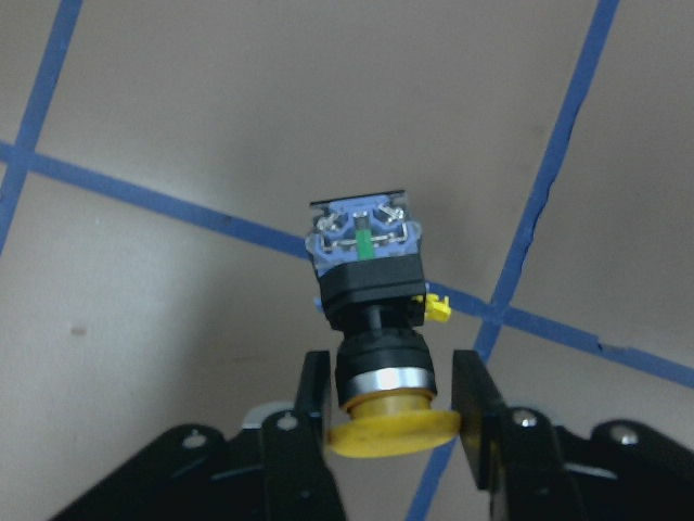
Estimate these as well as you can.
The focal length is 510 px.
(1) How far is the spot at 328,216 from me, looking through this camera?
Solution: Roughly 16.4 centimetres
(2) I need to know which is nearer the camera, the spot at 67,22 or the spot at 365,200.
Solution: The spot at 365,200
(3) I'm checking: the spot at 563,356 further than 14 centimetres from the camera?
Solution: Yes
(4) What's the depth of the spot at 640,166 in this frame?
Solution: Roughly 24.3 centimetres
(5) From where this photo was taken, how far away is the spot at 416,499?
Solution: Roughly 25.7 centimetres
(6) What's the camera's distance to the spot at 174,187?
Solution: Roughly 23.7 centimetres
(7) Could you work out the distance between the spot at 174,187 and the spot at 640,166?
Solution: Roughly 22.2 centimetres
